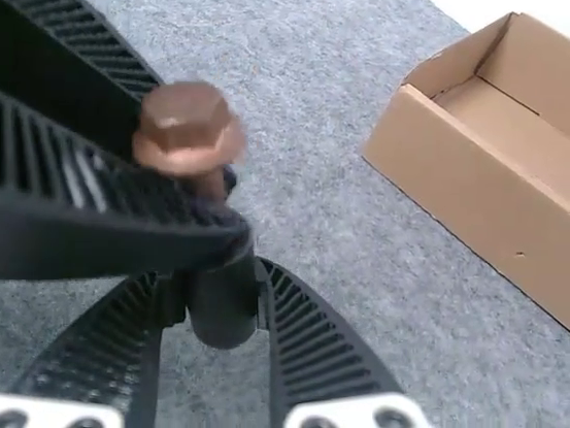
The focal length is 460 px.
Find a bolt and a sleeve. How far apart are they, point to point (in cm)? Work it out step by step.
Bolt: at (190, 132), depth ≈ 8.3 cm
Sleeve: at (220, 318), depth ≈ 12.2 cm
Offset across the image ≈ 4.5 cm
Depth offset = 12.2 − 8.3 = 3.9 cm
Straight-line distance = √(offset across the image² + depth offset²) = √(4.5² + 3.9²) = 6.0 cm
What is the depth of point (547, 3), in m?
0.43
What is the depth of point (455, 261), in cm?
29.9
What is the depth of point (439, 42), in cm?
46.2
